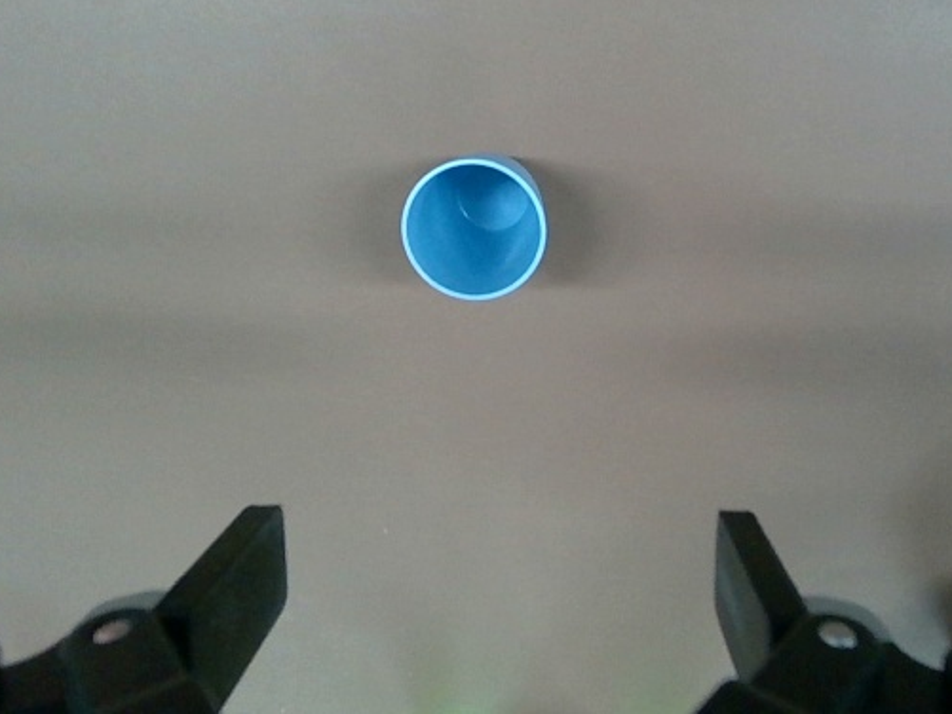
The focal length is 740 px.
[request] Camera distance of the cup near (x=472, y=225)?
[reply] 49.5 centimetres
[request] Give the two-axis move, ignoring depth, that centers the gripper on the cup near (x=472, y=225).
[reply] Left by 4.2 centimetres and up by 4.5 centimetres
